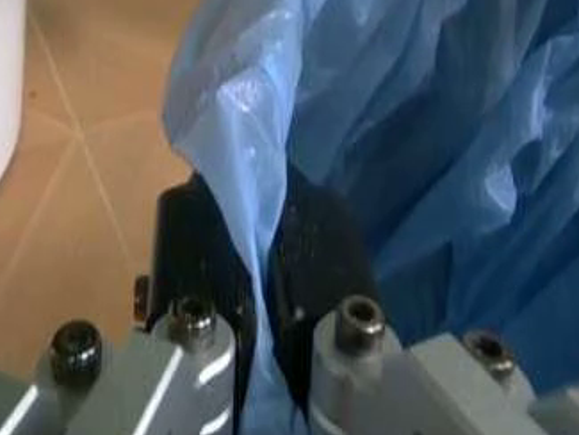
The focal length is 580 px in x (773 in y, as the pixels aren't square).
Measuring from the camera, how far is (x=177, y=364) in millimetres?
80

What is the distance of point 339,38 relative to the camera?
0.507 feet

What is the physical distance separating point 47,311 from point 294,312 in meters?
0.480

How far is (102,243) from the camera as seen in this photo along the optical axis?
573mm

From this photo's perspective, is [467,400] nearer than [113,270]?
Yes

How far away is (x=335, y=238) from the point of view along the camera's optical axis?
110 millimetres

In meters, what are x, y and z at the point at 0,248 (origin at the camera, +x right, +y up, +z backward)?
(-0.282, -0.024, -0.528)

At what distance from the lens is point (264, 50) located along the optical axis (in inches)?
4.15

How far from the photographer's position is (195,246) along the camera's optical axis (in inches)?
4.17

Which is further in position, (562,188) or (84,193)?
(84,193)

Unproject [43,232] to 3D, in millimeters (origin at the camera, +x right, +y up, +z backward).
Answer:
(-249, -12, -554)

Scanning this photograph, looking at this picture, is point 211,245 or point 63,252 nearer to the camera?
point 211,245

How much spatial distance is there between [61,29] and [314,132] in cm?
62.9

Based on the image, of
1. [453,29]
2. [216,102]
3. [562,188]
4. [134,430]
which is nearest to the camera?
[134,430]

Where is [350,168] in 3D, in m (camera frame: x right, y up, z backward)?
(0.020, 0.013, -0.200)

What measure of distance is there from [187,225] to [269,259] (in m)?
0.017

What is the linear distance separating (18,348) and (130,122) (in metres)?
0.255

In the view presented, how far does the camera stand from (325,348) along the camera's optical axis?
91 millimetres

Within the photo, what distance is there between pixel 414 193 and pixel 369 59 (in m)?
0.056

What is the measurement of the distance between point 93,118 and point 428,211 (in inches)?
20.77

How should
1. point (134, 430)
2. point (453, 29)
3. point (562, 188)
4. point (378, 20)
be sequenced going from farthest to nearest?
point (562, 188) → point (453, 29) → point (378, 20) → point (134, 430)

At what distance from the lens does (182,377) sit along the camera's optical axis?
0.267 ft

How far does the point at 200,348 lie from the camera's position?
0.089m
